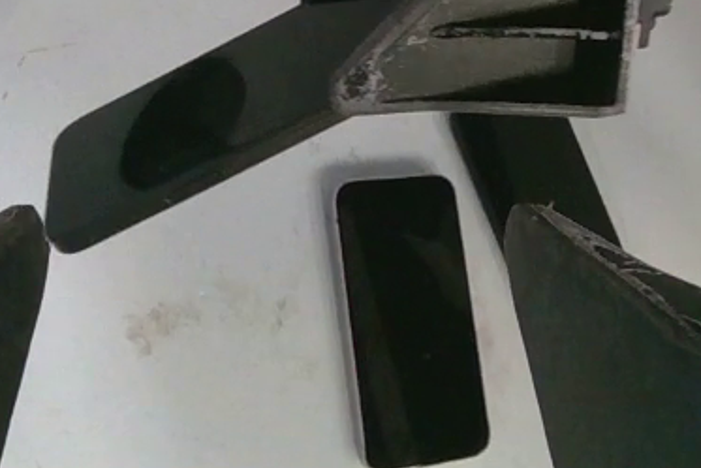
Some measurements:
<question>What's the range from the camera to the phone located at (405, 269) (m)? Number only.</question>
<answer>0.423</answer>
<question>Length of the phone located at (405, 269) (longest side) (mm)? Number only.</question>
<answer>144</answer>
